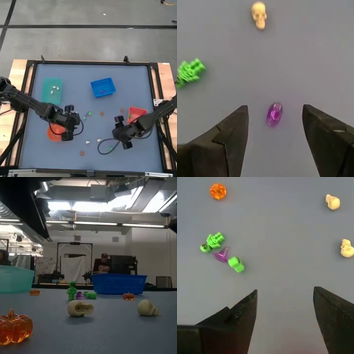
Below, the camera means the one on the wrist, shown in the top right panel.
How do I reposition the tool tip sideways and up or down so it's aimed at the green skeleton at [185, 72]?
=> 8.1 centimetres left; 1.7 centimetres up
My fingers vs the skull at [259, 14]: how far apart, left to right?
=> 1.2 centimetres left
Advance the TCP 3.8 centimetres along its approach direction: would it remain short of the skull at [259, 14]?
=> yes
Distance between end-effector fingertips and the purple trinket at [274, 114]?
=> 4.8 centimetres
